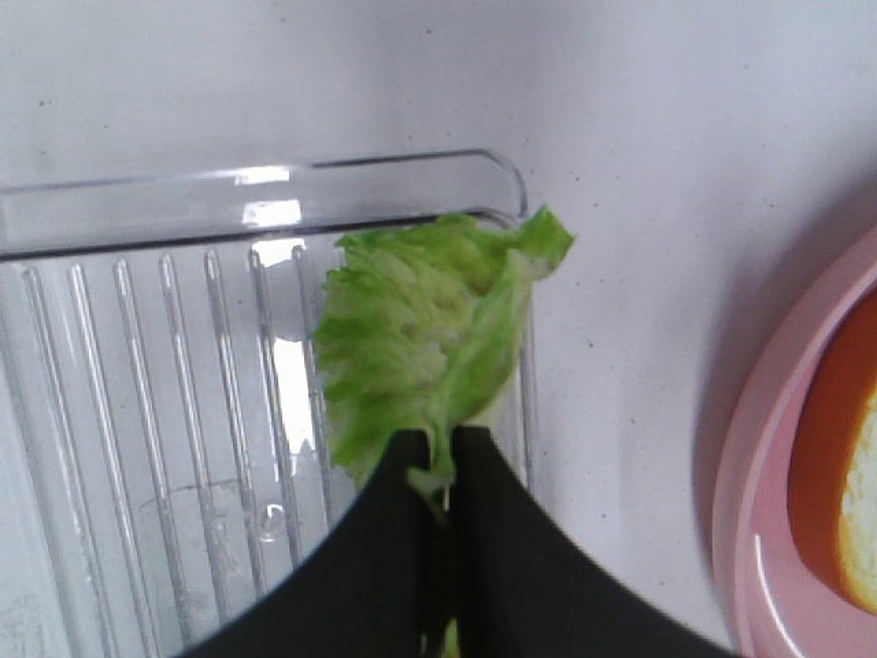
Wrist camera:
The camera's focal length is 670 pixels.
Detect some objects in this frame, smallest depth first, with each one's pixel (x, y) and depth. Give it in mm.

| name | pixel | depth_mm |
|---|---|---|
| clear plastic tray | [165, 461] | 185 |
| orange bread bun | [832, 477] | 186 |
| pink bowl | [776, 607] | 207 |

